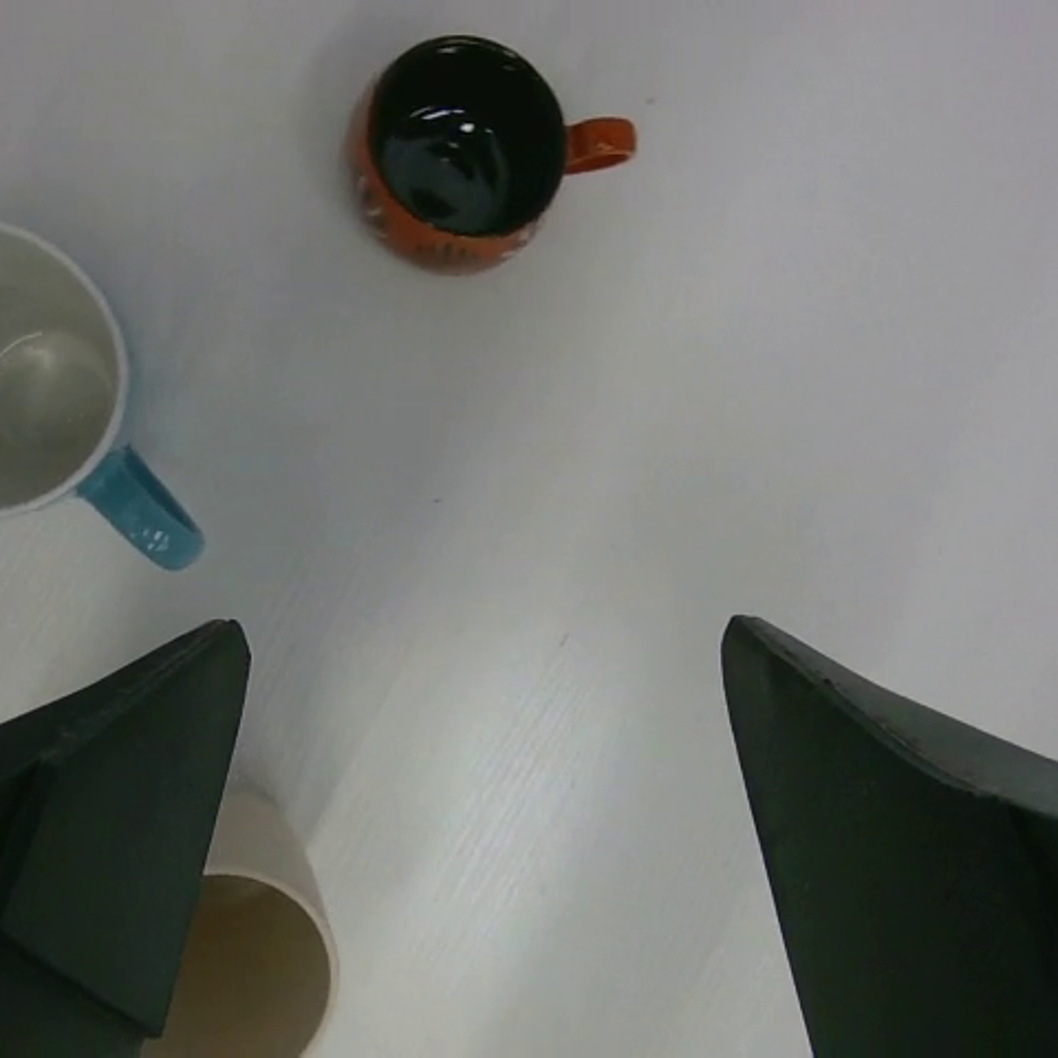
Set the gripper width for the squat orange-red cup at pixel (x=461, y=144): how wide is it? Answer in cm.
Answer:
That'd be about 8.2 cm.
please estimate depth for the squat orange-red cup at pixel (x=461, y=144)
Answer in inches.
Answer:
13.3 in, roughly.
